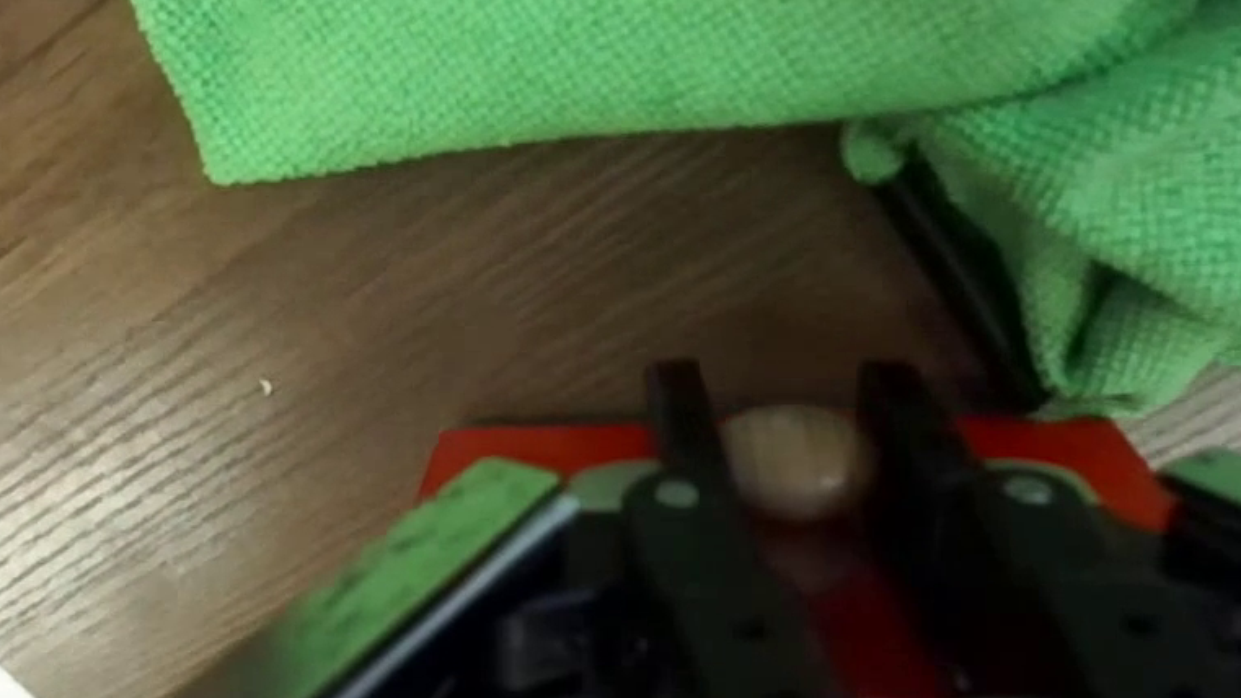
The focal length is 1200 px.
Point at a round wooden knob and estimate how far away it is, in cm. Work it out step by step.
Position in the image: (801, 457)
Edges: (788, 405), (816, 519)
Size in pixels = √((816 - 788)² + (519 - 405)²) = 117 px
Real size ≈ 1.6 cm
Depth = focal length × real size / size in pixels = 1200 × 1.6 / 117 = 16.4 cm
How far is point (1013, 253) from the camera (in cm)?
18.0
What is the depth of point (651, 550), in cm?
11.3
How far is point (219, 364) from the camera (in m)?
0.218
